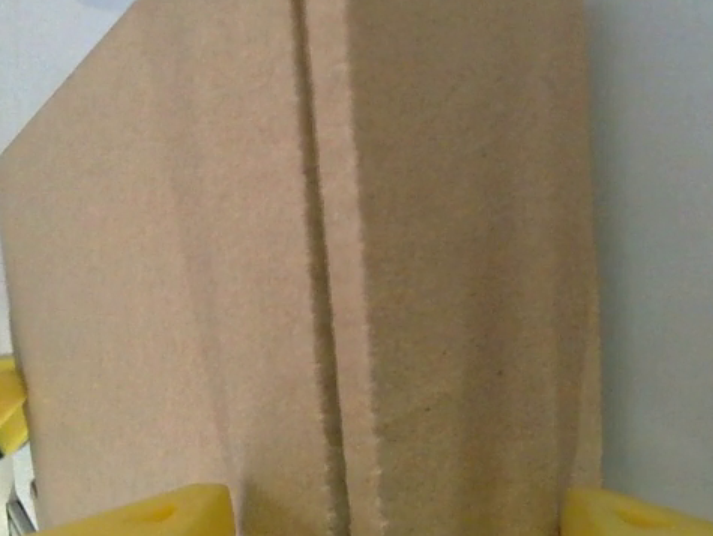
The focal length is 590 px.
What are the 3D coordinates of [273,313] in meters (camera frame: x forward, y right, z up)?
(0.082, -0.011, -0.006)

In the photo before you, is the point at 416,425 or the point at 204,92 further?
the point at 204,92

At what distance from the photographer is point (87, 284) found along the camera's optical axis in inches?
6.50

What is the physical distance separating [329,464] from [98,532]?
3.0 cm

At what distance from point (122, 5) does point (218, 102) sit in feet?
0.774

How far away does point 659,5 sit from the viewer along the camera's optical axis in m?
0.099

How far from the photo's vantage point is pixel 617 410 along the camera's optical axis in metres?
0.109

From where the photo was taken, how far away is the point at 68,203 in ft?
0.566

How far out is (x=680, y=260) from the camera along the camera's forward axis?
9.8 centimetres

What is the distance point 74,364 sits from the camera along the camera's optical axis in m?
0.190

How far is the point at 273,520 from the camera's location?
0.086 metres

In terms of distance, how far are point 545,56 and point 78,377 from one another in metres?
0.167

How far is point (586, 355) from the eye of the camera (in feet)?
0.309

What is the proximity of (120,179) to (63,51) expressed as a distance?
28.3 centimetres

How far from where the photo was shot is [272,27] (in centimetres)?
7.5

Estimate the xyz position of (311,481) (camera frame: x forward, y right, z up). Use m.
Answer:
(0.077, -0.006, -0.028)

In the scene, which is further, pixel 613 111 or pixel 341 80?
pixel 613 111

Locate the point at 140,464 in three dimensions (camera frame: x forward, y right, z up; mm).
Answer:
(143, -52, -48)

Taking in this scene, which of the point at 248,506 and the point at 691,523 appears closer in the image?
the point at 691,523

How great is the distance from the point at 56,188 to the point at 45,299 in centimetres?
5.2

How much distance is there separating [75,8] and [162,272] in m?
0.288
